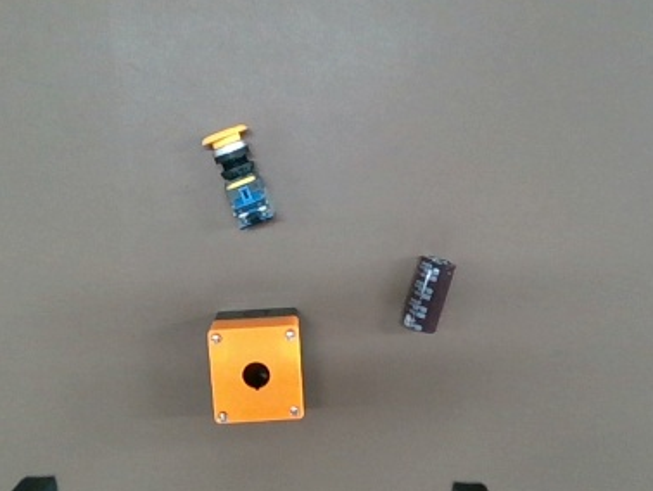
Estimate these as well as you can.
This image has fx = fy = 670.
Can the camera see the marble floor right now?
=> No
Give a pixel on an orange box, and its distance along the optical axis in centimeters. (Use none if it's out of view.)
=> (258,370), 54 centimetres
Could you estimate how far the spot at pixel (603,203) is from the camera? Roughly is fine.
=> Its depth is about 58 centimetres.
What is the depth value of the spot at pixel (408,474)? Roughly is fine.
=> Its depth is about 61 centimetres.
